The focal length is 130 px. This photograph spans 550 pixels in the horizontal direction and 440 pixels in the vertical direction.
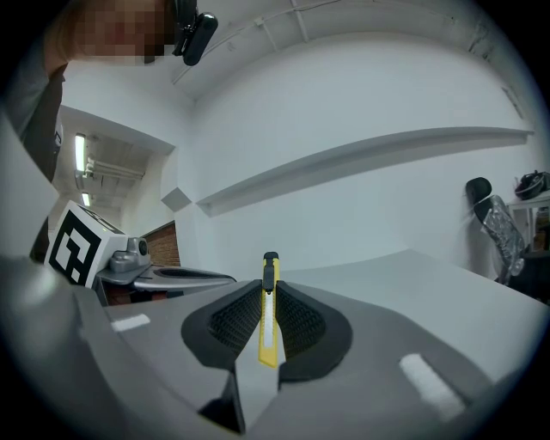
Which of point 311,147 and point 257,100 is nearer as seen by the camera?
point 311,147

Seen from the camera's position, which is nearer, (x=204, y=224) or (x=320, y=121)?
(x=320, y=121)

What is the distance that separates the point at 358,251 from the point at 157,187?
8.374ft

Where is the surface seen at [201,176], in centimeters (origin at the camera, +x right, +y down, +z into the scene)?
(-66.7, -38.0, 107.2)

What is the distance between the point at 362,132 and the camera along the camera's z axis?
0.59 metres

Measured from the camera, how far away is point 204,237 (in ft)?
3.61

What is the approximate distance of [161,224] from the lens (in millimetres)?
1457

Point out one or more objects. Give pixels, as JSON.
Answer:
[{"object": "yellow utility knife", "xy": [268, 314]}]

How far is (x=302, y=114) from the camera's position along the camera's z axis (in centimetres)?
72.7

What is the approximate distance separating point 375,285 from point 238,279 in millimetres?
1002

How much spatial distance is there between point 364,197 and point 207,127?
153.5cm

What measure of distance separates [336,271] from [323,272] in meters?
0.08

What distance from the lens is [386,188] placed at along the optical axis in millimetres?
654

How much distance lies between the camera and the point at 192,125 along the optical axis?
1217mm

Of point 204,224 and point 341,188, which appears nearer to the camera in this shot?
point 341,188

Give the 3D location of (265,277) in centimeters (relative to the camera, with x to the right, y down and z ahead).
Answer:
(-0.9, 5.7, 11.8)

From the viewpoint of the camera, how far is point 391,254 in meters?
0.62

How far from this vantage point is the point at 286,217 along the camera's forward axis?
90.6 cm
